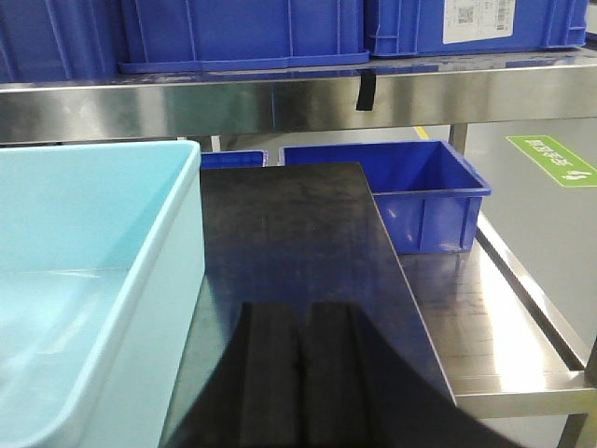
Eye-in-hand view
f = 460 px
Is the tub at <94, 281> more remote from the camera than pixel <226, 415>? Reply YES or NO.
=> YES.
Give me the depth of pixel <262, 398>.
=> Roughly 7.8cm.
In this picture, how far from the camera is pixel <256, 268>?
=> Roughly 37.7cm.
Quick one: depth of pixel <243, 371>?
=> Roughly 8.5cm.
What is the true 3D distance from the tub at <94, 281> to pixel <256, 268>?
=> Roughly 12.3cm.
